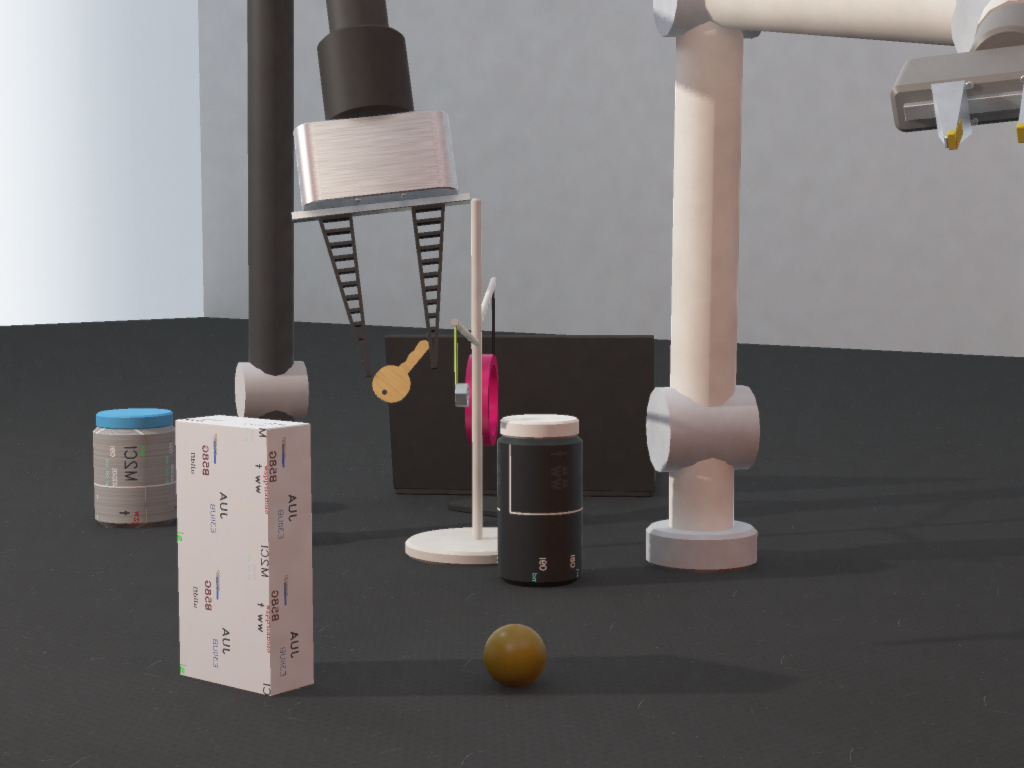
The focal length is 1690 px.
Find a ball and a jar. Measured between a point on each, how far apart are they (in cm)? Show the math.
Ball: pixel (514, 655), depth ≈ 113.4 cm
Jar: pixel (135, 468), depth ≈ 178.8 cm
Difference across the image ≈ 41.0 cm
Depth difference = 178.8 - 113.4 = 65.4 cm
Total distance = sqrt(difference across the image^2 + depth difference^2) = sqrt(41.0^2 + 65.4^2) = 77.2 cm
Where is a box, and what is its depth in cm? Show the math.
Location: (245, 552)
Edge pixels: (242, 417), (246, 690)
Span in the image = sqrt((246 - 242)^2 + (690 - 417)^2) = 273 px
Actual span ≈ 18.5 cm
Distance = focal length * actual span / span in the image = 1690 * 18.5 / 273 = 114.5 cm
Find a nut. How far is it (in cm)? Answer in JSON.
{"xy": [462, 395], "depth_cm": 147.2}
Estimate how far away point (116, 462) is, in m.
1.788
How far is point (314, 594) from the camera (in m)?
1.459
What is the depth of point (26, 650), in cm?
126.3
